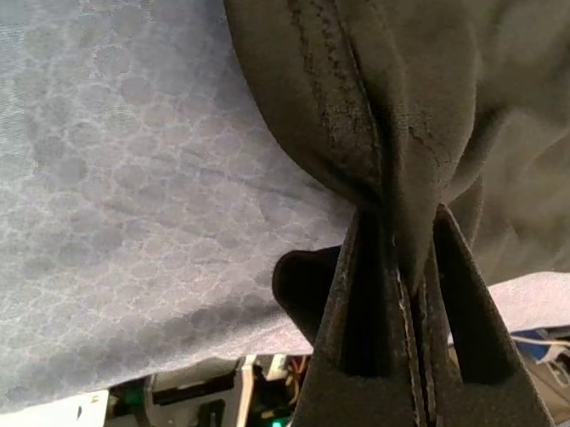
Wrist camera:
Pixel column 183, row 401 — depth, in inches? around 27.9 inches
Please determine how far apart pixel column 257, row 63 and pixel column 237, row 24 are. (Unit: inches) around 0.3 inches
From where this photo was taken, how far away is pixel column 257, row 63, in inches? around 4.8 inches
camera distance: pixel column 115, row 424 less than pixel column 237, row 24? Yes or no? no
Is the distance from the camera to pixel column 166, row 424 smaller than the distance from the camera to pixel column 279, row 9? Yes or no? no
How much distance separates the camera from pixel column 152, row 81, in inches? around 5.0 inches
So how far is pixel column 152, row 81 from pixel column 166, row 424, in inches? around 25.6 inches
